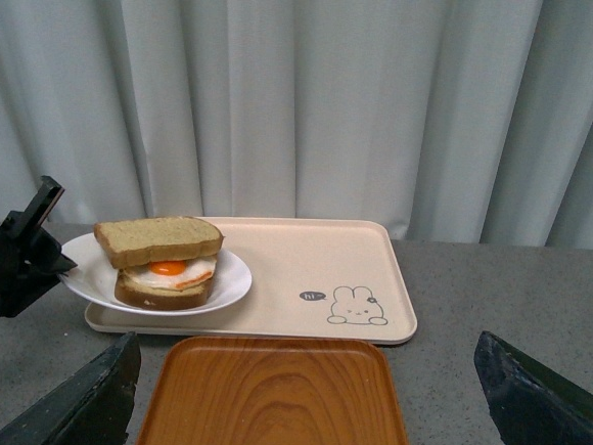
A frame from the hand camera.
Laying a cloth over one half of the frame, right or left, which half leaves the part of the plate located at x=92, y=280 uncovered?
=> right
Which side should I shove the egg located at x=171, y=275 from, right or left, so it slides out of the frame across the closer side edge?
=> right
If the image centre were the origin and the x-axis pointed left, would the plate located at x=92, y=280's x value be negative or positive?
=> positive
Before grasping, the arm should get the egg located at x=171, y=275 into the image centre. Should the camera yaw left or right?
=> left
